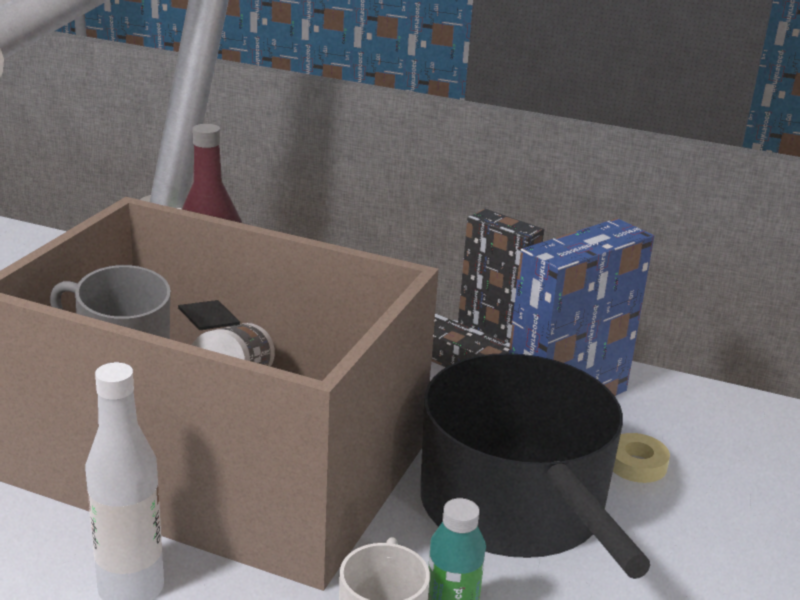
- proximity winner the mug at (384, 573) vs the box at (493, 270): mug
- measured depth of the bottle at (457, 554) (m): 0.95
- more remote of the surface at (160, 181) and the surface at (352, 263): surface at (160, 181)
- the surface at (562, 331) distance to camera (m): 1.23
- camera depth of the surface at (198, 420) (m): 1.00
